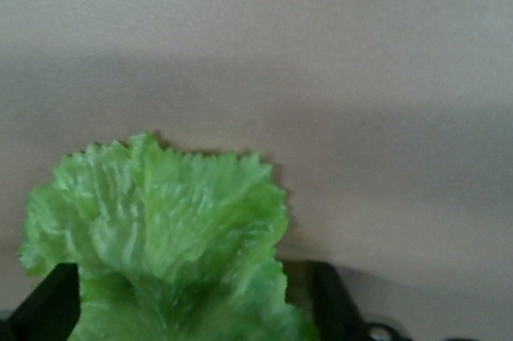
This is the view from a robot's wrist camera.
What is the current distance between the fingertips and the lettuce leaf, in mm? Leave out the unit. Answer: 42
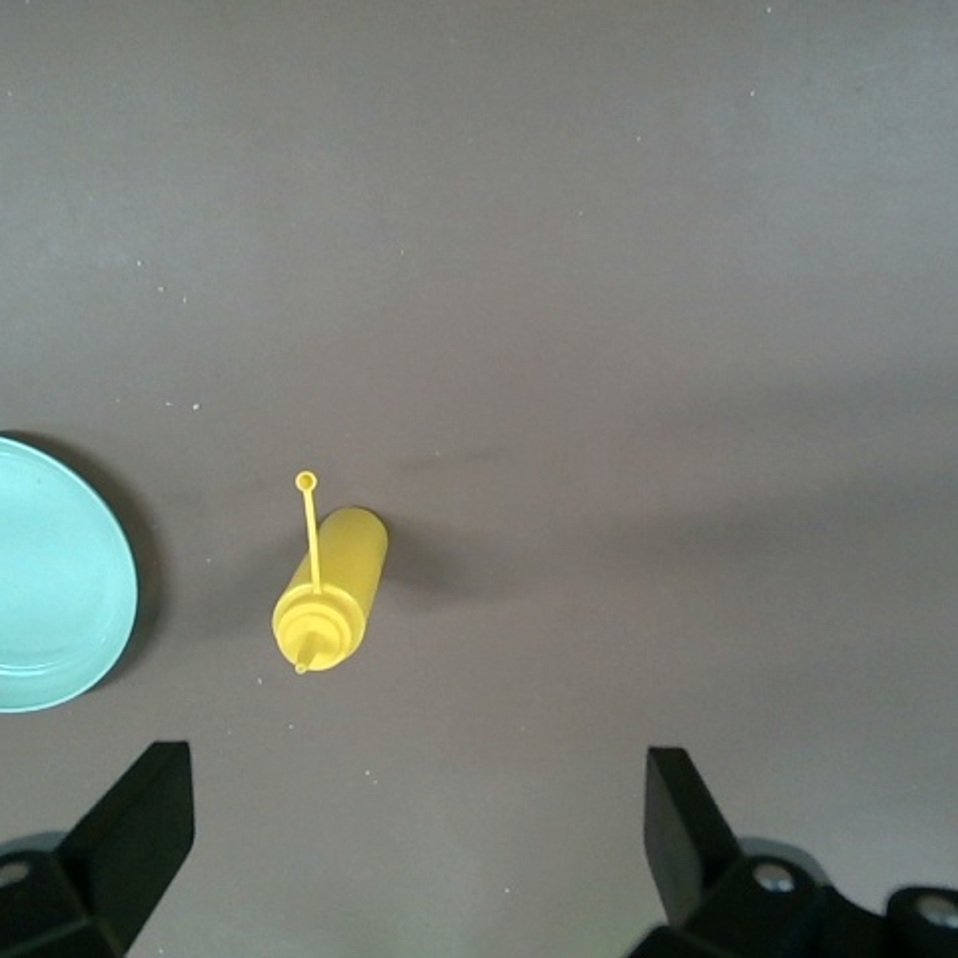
What is the current distance between the fingertips and the yellow squeeze bottle, in mm? Leave out the unit. Answer: 230
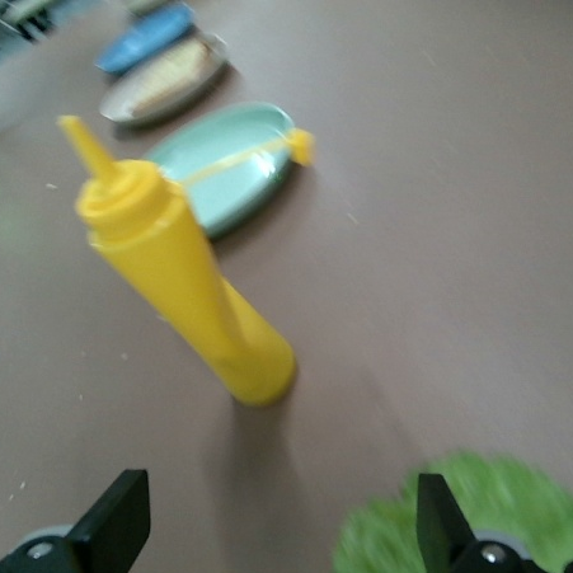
What is the current distance between the fingertips and the yellow squeeze bottle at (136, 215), in mm? Leave out the unit. Answer: 120
